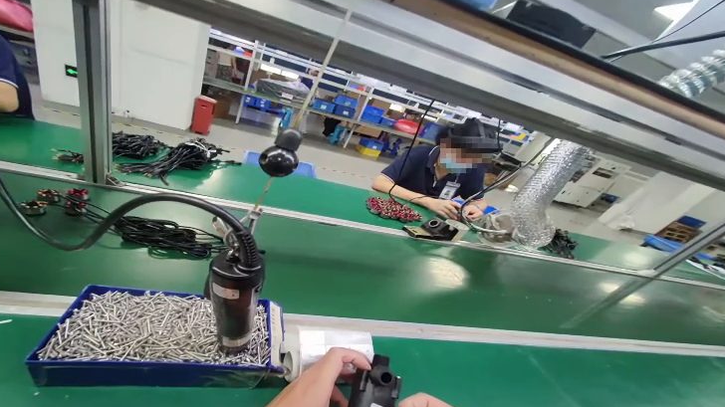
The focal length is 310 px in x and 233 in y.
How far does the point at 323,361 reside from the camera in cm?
29.8

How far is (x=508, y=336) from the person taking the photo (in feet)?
2.049

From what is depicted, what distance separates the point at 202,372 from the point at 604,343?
0.869 meters

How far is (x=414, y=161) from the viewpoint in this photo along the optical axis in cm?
145.7

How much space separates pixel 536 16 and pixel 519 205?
23.04 inches

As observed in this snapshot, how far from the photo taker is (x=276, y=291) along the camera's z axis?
0.578 meters

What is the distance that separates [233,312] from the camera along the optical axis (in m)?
0.231

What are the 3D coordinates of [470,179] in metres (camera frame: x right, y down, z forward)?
(0.510, -0.143, 1.619)

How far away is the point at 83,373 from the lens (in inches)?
10.08

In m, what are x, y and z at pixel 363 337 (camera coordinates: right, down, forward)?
(0.001, 0.233, 0.390)

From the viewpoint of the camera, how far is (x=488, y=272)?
0.962 m

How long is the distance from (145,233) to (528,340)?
80.6cm

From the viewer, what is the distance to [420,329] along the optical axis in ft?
1.754

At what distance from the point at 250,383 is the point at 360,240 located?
536 millimetres

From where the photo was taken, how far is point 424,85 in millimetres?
679

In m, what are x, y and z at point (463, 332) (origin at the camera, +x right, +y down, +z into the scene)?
(0.183, 0.317, 0.574)
